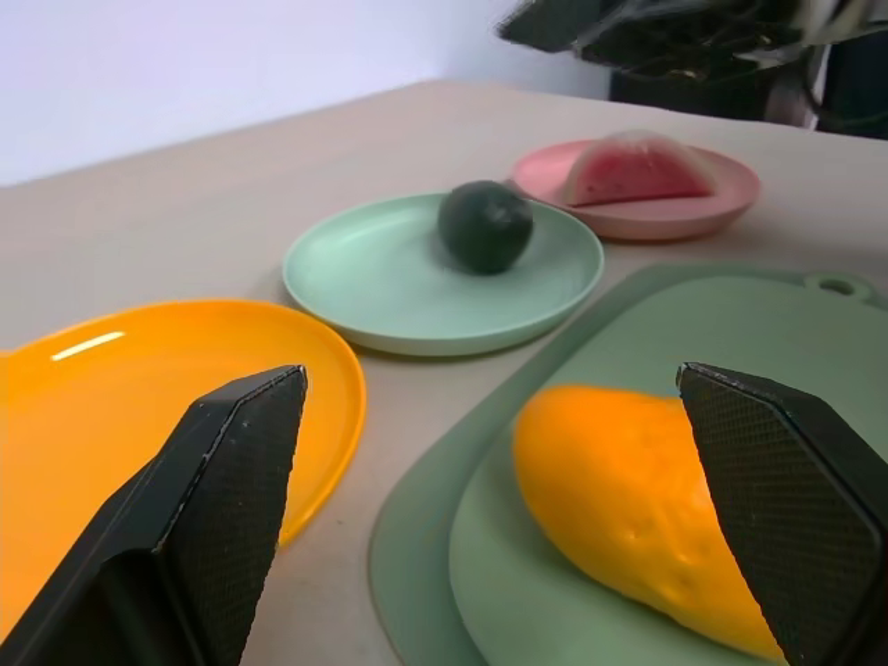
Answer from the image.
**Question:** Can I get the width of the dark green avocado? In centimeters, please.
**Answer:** 5.9

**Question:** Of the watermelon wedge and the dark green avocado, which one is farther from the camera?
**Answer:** watermelon wedge

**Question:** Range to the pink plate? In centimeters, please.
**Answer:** 40.2

